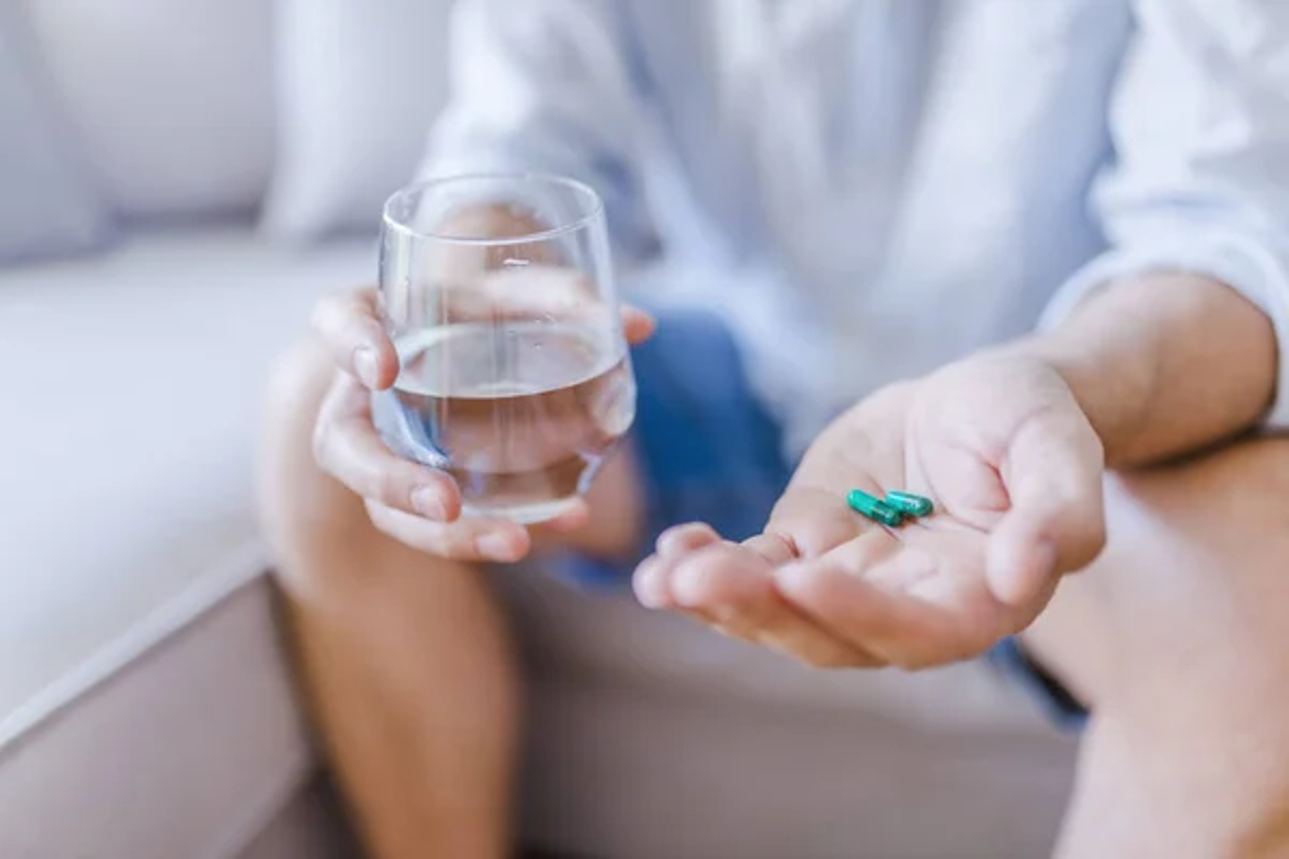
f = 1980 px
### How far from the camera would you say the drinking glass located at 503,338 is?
~58.3cm

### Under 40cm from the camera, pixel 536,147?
No

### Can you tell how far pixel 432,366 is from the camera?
~58.8cm

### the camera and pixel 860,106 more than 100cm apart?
No

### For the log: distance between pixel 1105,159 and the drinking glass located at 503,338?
~33.6cm

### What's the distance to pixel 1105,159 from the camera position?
~81.2cm

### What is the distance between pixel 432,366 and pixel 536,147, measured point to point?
~25.6cm

